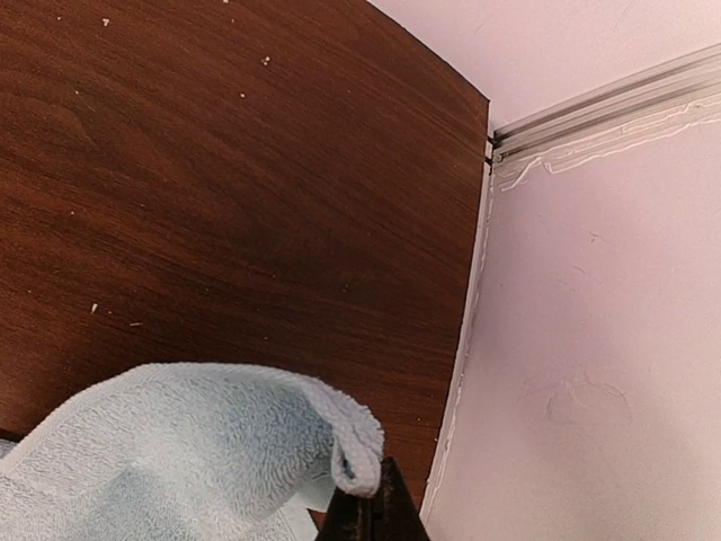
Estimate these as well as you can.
**Point (593,497) is how far from the camera? [metres] Reply in plain English.**
The camera sees point (593,497) at a depth of 0.212 m.

**How much distance separates the camera from point (163,356)? [metres] Reply in plain English.**
The camera is separated from point (163,356) by 0.174 m.

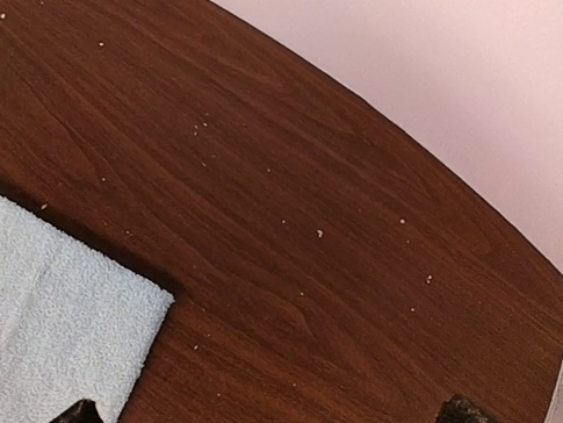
**Point (340,327) is how far from the camera? [metres] Reply in plain English.**
The camera sees point (340,327) at a depth of 0.300 m.

**How much distance separates the camera from point (549,391)? [metres] Reply in plain English.**
The camera is separated from point (549,391) by 0.333 m.

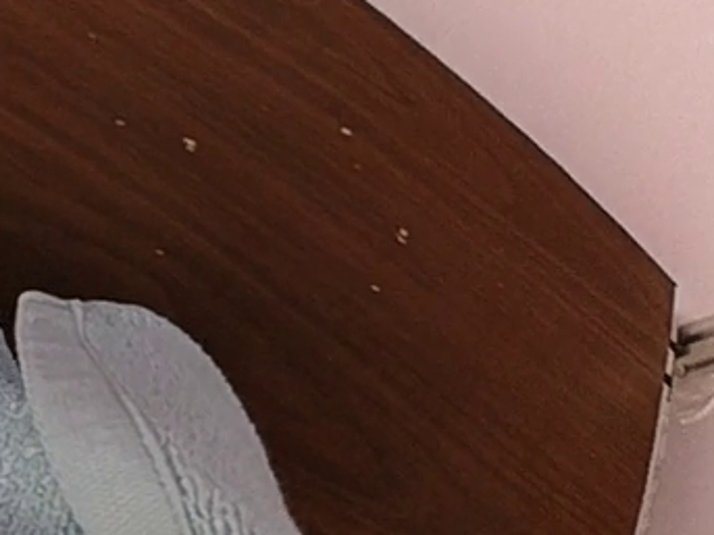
**Point (327,527) is how far from the camera? [metres] Reply in plain English.**
The camera sees point (327,527) at a depth of 0.274 m.

**How much distance separates the camera from point (496,128)? [metres] Reply in plain English.**
The camera is separated from point (496,128) by 0.419 m.

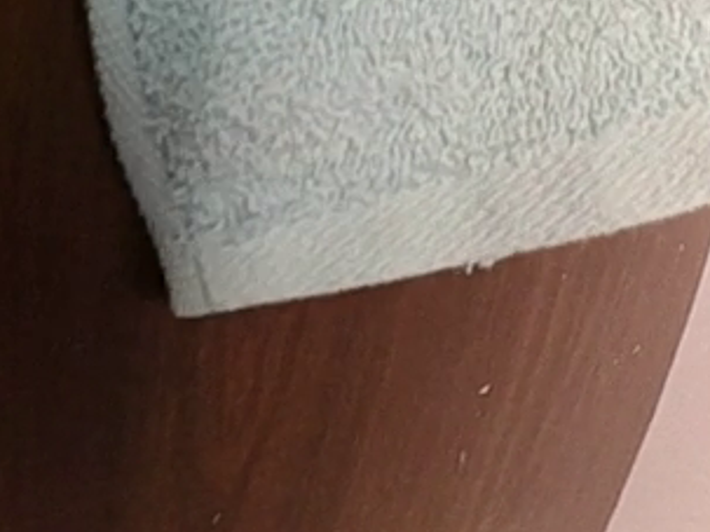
**Point (451,350) is how far from the camera? [metres] Reply in plain English.**
The camera sees point (451,350) at a depth of 0.201 m.

**How much distance separates the camera from point (200,362)? [metres] Reply in plain English.**
The camera is separated from point (200,362) by 0.126 m.

